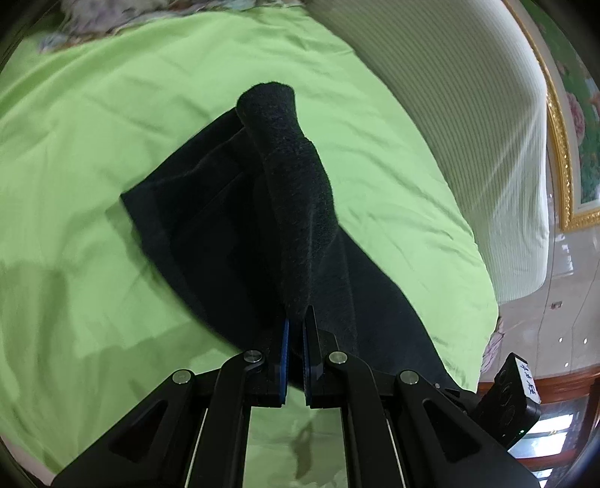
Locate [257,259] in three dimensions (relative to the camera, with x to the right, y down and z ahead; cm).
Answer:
(-2.8, 0.7, 17.2)

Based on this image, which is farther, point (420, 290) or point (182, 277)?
point (420, 290)

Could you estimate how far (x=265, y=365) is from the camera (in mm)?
70

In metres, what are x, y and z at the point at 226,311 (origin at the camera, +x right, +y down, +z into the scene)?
(-0.049, 0.044, 0.158)

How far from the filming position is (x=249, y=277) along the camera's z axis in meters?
0.168

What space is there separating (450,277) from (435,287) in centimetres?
7.4

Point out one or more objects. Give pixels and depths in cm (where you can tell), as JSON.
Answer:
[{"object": "pants", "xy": [300, 210]}, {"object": "green bedsheet", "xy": [94, 124]}, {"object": "striped cover", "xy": [469, 113], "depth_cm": 32.3}]

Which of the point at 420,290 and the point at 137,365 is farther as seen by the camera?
the point at 420,290

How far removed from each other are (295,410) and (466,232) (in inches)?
21.08

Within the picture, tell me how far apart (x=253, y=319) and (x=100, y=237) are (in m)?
0.132

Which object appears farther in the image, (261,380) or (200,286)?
(200,286)

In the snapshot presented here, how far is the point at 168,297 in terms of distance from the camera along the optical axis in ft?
0.479

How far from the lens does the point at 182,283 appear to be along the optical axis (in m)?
0.148

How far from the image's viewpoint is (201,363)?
0.150 metres

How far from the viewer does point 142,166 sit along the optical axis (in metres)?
0.149

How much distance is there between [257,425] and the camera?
164 millimetres

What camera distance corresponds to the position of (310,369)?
0.228 ft

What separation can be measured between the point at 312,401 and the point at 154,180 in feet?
0.545
